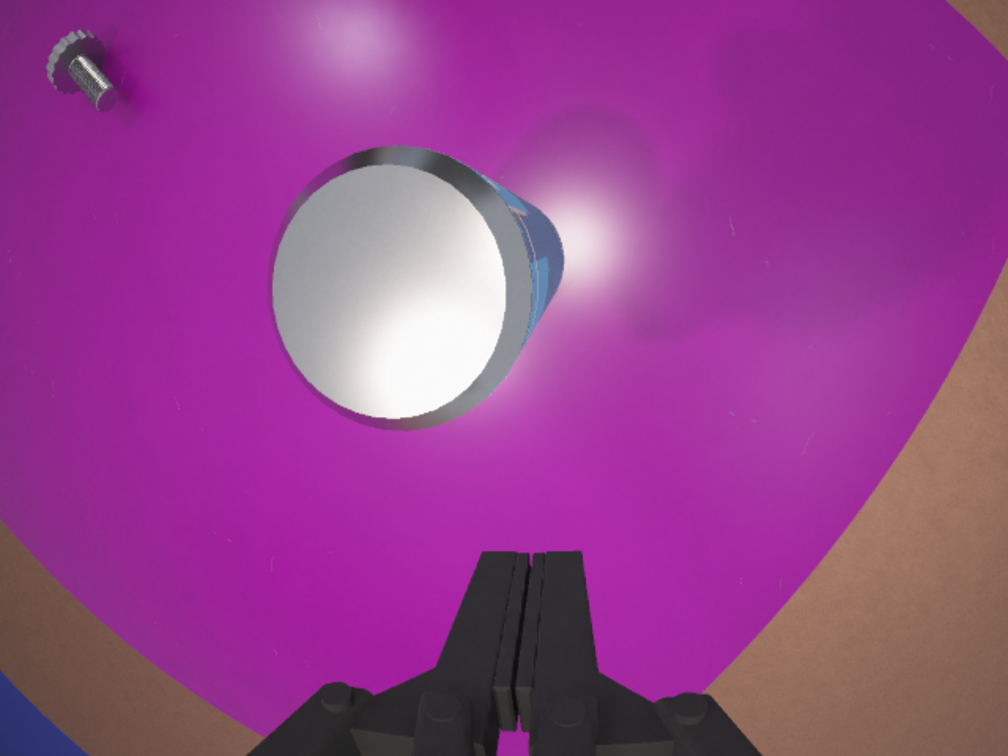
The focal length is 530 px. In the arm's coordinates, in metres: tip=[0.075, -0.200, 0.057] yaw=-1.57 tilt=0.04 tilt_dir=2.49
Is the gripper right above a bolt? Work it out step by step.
Bolt: at (82, 70)
Where the gripper would land: (562, 388)
Offset right in the picture ~ -0.261 m
Offset up in the picture ~ 0.191 m
Picture right, in the arm's axes = (cos(yaw), sin(yaw)) = (cos(-1.57), sin(-1.57)) = (0.001, -1.000)
Picture up, in the arm's axes = (-sin(yaw), cos(yaw)) = (1.000, 0.001)
Move = offset right * picture right + offset up * picture up = -0.261 * (0.001, -1.000) + 0.191 * (1.000, 0.001) = (0.191, 0.261) m
New position = tip + move = (0.075, -0.200) + (0.191, 0.261) = (0.266, 0.061) m
Length of the move = sqrt(0.191**2 + 0.261**2) = 0.323 m
Lined up (within 0.02 m)? 0.323 >= 0.02, so no
